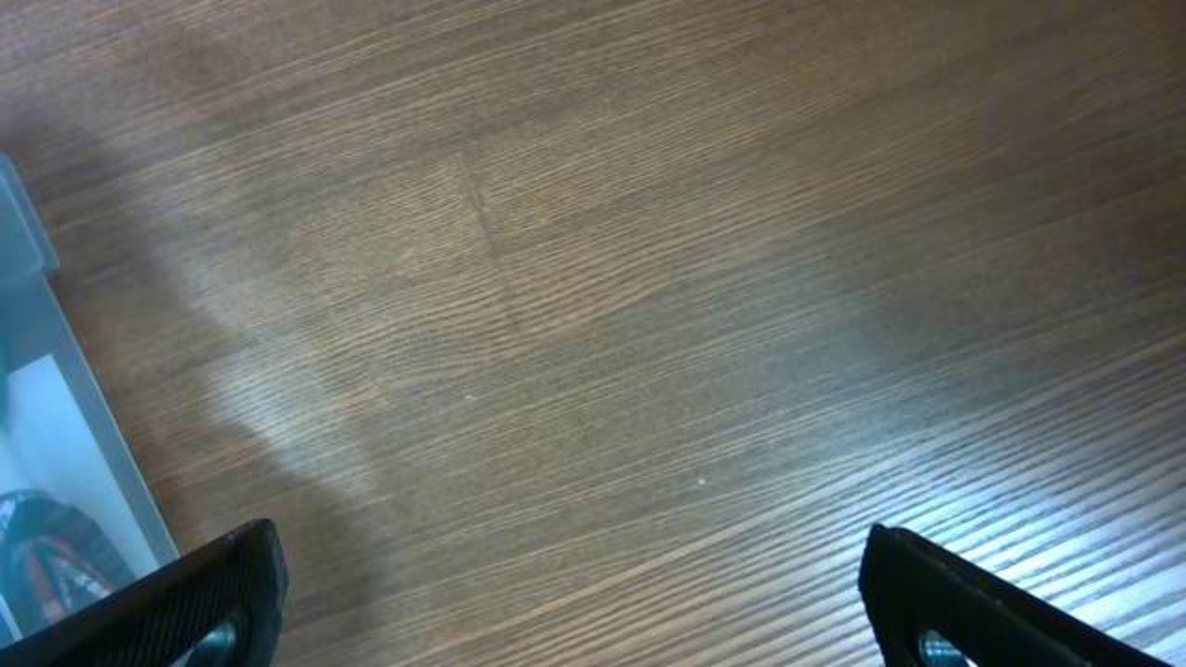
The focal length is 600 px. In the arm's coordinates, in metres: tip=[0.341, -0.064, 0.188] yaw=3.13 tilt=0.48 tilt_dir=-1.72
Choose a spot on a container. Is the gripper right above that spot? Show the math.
Container: at (37, 371)
Going straight down, the gripper lands at: (562, 421)
Offset right in the picture ~ -0.249 m
Offset up in the picture ~ 0.024 m
Picture right, in the arm's axes = (cos(yaw), sin(yaw)) = (cos(3.13), sin(3.13)) = (-1.000, 0.012)
Picture up, in the arm's axes = (-sin(yaw), cos(yaw)) = (-0.012, -1.000)
Move = offset right * picture right + offset up * picture up = -0.249 * (-1.000, 0.012) + 0.024 * (-0.012, -1.000) = (0.249, -0.027) m
Target = tip + move = (0.341, -0.064) + (0.249, -0.027) = (0.590, -0.091) m
Distance to move = sqrt(0.249**2 + (-0.027)**2) = 0.250 m
Lined up (within 0.02 m)? 0.250 >= 0.02, so no
